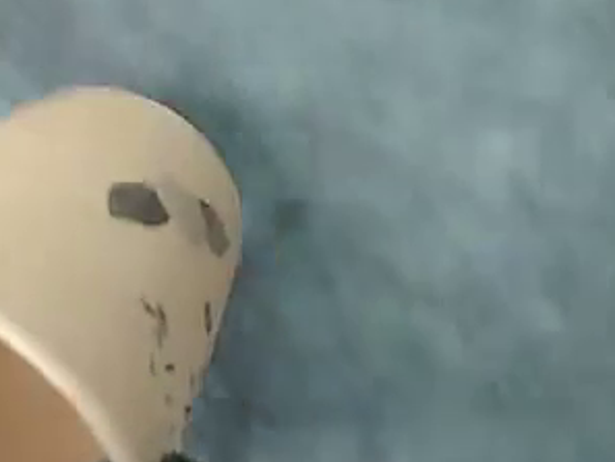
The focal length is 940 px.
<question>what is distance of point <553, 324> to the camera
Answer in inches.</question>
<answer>7.0</answer>
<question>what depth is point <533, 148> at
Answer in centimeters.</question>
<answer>17.9</answer>
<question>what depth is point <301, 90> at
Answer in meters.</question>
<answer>0.178</answer>
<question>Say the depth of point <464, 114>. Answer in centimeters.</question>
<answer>18.0</answer>
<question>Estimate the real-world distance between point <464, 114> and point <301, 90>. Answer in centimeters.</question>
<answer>3.0</answer>
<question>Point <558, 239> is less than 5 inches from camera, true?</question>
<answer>no</answer>
